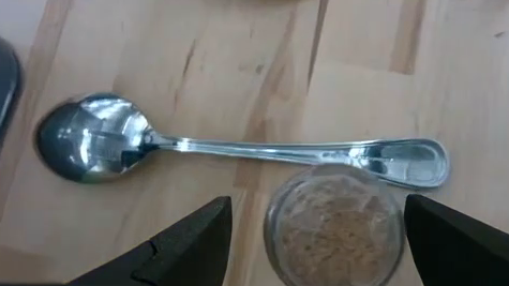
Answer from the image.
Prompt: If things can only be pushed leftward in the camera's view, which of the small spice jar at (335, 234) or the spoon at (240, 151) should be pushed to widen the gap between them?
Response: the spoon

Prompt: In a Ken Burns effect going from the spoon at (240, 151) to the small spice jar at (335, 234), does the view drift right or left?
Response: right

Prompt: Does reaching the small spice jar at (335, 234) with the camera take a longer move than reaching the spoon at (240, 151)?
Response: no

